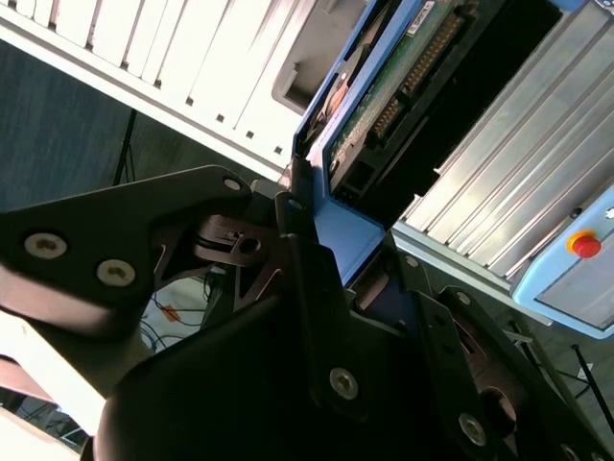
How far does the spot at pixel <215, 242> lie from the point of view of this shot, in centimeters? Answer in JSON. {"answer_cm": 10.9}
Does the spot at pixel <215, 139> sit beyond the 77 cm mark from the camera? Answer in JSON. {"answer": false}
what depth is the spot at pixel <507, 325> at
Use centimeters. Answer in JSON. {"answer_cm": 169.0}
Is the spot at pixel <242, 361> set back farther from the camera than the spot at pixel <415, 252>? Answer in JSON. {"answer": false}
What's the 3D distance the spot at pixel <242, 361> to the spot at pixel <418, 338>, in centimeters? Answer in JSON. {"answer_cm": 4.4}
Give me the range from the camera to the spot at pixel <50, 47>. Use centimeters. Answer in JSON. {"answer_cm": 41.9}
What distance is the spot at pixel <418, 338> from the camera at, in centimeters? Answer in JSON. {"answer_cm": 9.0}
